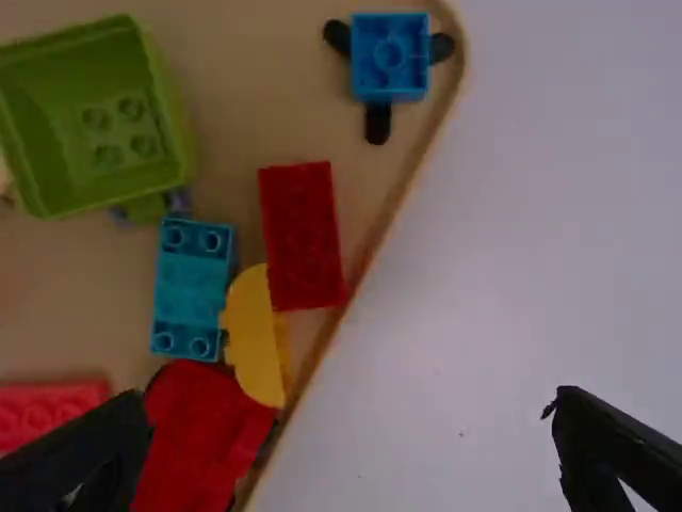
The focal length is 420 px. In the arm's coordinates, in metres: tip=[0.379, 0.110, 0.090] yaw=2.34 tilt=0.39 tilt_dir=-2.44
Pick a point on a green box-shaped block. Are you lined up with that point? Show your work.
Green box-shaped block: pixel (91, 128)
Going straight down, the gripper lands at: (345, 314)
Error right in the picture ≈ -0.107 m
Error up in the picture ≈ 0.086 m
Picture right, in the arm's axes = (cos(yaw), sin(yaw)) = (cos(2.34), sin(2.34)) = (-0.696, 0.718)
Picture up, in the arm's axes = (-sin(yaw), cos(yaw)) = (-0.718, -0.696)
Move = error right * picture right + error up * picture up = -0.107 * (-0.696, 0.718) + 0.086 * (-0.718, -0.696) = (0.013, -0.137) m
New position = tip + move = (0.379, 0.110) + (0.013, -0.137) = (0.392, -0.027) m
Distance to move = sqrt(0.013^2 + (-0.137)^2) = 0.138 m
Lined up (within 0.02 m)? 0.138 >= 0.02, so no
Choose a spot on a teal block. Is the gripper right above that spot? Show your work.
Teal block: pixel (192, 288)
Going straight down, the gripper lands at: (345, 314)
Error right in the picture ≈ -0.070 m
Error up in the picture ≈ 0.017 m
Picture right, in the arm's axes = (cos(yaw), sin(yaw)) = (cos(2.34), sin(2.34)) = (-0.696, 0.718)
Picture up, in the arm's axes = (-sin(yaw), cos(yaw)) = (-0.718, -0.696)
Move = error right * picture right + error up * picture up = -0.070 * (-0.696, 0.718) + 0.017 * (-0.718, -0.696) = (0.037, -0.062) m
New position = tip + move = (0.379, 0.110) + (0.037, -0.062) = (0.416, 0.048) m
Distance to move = sqrt(0.037^2 + (-0.062)^2) = 0.072 m
Lined up (within 0.02 m)? 0.072 >= 0.02, so no
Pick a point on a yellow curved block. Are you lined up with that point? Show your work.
Yellow curved block: pixel (256, 336)
Going straight down, the gripper lands at: (345, 314)
Error right in the picture ≈ -0.040 m
Error up in the picture ≈ -0.004 m
Picture right, in the arm's axes = (cos(yaw), sin(yaw)) = (cos(2.34), sin(2.34)) = (-0.696, 0.718)
Picture up, in the arm's axes = (-sin(yaw), cos(yaw)) = (-0.718, -0.696)
Move = error right * picture right + error up * picture up = -0.040 * (-0.696, 0.718) + (-0.004) * (-0.718, -0.696) = (0.031, -0.026) m
New position = tip + move = (0.379, 0.110) + (0.031, -0.026) = (0.410, 0.084) m
Distance to move = sqrt(0.031^2 + (-0.026)^2) = 0.040 m
Lined up (within 0.02 m)? 0.040 >= 0.02, so no
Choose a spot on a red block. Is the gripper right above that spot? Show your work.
Red block: pixel (303, 235)
Going straight down, the gripper lands at: (345, 314)
Error right in the picture ≈ -0.019 m
Error up in the picture ≈ 0.039 m
Picture right, in the arm's axes = (cos(yaw), sin(yaw)) = (cos(2.34), sin(2.34)) = (-0.696, 0.718)
Picture up, in the arm's axes = (-sin(yaw), cos(yaw)) = (-0.718, -0.696)
Move = error right * picture right + error up * picture up = -0.019 * (-0.696, 0.718) + 0.039 * (-0.718, -0.696) = (-0.015, -0.041) m
New position = tip + move = (0.379, 0.110) + (-0.015, -0.041) = (0.364, 0.069) m
Distance to move = sqrt((-0.015)^2 + (-0.041)^2) = 0.044 m
Lined up (within 0.02 m)? 0.044 >= 0.02, so no
